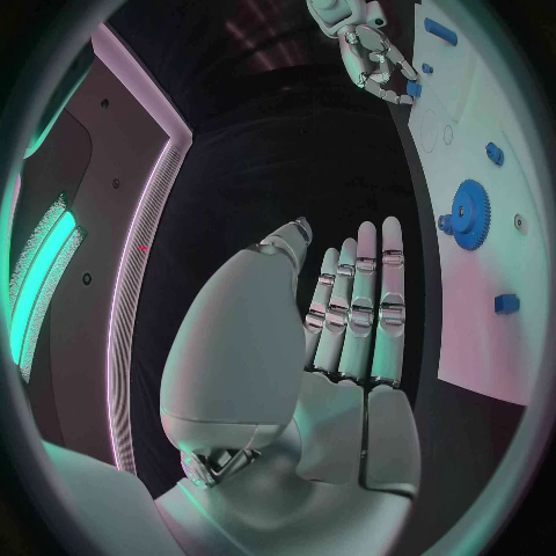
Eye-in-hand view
Q1. How far does the camera sit from the spot at pixel (212, 115)? Roughly is fine.
A1. approximately 1177 millimetres

Q2. Please report the distance between the lens and the spot at pixel (366, 121). Roughly is fine.
A2. approximately 726 millimetres

Q3. camera distance: the spot at pixel (190, 145) less than the spot at pixel (320, 229)?
A3. nope

Q4. If I drew a straight line from the spot at pixel (307, 214) to the spot at pixel (212, 115), how long would it be? Roughly is fine.
A4. approximately 1440 millimetres

